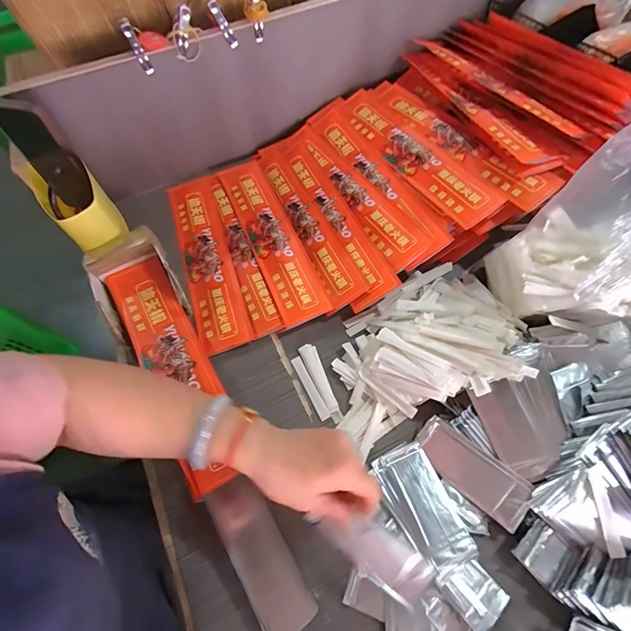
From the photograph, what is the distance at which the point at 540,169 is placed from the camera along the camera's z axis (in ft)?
1.568

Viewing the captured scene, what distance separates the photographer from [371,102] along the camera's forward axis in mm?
611

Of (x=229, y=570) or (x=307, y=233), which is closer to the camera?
(x=229, y=570)

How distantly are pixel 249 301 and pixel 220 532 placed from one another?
11.41 inches

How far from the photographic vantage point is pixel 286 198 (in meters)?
0.587

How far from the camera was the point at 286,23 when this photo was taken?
510 mm

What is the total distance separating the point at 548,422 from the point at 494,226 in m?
0.272

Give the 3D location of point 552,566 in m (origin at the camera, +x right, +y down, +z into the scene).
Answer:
(0.238, 0.252, 0.353)

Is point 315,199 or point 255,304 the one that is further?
point 315,199

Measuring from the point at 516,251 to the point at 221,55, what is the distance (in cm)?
48.4

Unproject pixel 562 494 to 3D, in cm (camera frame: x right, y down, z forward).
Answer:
(24.3, 17.7, 34.8)

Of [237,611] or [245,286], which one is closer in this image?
[237,611]

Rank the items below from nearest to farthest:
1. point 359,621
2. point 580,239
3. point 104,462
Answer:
1. point 359,621
2. point 580,239
3. point 104,462

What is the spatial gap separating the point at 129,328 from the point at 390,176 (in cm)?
44.4

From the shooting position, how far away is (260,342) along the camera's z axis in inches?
19.56

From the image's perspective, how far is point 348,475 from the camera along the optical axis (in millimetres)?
299

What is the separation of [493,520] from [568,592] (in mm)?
79

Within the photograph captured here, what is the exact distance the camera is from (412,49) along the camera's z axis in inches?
24.21

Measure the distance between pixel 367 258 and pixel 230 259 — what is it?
0.214m

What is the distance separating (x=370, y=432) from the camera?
1.417 ft

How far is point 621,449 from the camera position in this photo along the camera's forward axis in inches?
13.00

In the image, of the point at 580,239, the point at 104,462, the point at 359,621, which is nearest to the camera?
the point at 359,621

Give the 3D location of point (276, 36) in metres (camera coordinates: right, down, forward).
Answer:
(-0.056, -0.408, 0.514)
